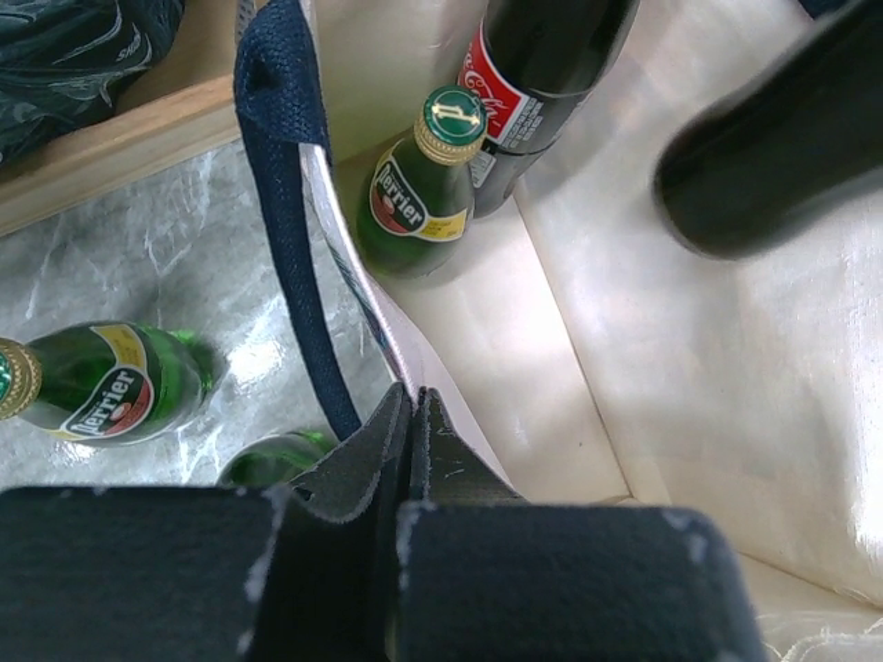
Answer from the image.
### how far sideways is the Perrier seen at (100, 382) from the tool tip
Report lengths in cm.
Left by 14cm

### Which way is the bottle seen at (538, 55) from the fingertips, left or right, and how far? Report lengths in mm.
Right by 44mm

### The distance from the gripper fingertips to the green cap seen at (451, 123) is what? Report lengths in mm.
114mm

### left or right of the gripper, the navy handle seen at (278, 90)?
Left

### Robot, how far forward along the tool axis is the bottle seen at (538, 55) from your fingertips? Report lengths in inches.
6in

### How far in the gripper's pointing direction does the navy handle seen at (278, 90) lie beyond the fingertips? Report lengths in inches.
2in

